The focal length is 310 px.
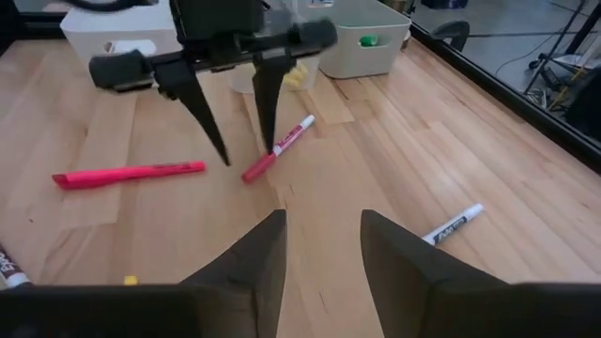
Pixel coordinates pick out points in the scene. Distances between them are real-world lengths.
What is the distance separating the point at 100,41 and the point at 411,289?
42.2 cm

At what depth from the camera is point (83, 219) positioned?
0.26m

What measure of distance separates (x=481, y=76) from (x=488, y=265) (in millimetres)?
360

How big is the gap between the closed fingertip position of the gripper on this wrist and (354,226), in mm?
176

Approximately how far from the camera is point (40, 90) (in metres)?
0.39

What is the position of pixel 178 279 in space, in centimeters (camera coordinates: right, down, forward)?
(-9.0, 8.2, 23.0)

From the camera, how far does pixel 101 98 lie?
0.39m

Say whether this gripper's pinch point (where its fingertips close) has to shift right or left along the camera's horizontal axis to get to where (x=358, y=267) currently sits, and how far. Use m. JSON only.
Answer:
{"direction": "right", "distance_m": 0.039}

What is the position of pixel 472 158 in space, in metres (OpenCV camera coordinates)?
(0.210, -0.016, 0.364)

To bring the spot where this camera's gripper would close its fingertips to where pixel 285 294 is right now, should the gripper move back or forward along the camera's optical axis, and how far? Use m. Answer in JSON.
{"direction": "forward", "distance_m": 0.119}

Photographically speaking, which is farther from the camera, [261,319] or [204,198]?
[204,198]

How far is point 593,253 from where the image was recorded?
0.910ft

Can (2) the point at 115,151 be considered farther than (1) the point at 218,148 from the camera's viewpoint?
Yes

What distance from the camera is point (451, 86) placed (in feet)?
1.61

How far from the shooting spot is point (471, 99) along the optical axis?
18.36 inches

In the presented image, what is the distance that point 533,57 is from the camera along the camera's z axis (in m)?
2.77

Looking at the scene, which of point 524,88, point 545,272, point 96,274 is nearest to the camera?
point 96,274

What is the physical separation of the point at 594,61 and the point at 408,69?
2.61 meters

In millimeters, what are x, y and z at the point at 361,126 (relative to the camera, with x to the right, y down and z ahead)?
(81, -58, 391)

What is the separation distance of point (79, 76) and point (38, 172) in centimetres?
19.5

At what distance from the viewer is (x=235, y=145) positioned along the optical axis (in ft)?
1.14

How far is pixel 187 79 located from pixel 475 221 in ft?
0.94

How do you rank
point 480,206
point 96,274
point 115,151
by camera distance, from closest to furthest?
point 96,274
point 480,206
point 115,151

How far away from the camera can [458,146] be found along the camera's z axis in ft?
1.24

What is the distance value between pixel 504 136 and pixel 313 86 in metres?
0.27

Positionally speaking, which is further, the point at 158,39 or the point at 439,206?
the point at 158,39

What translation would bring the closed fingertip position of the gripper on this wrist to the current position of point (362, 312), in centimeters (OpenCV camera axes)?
(3.7, 8.5, 11.4)
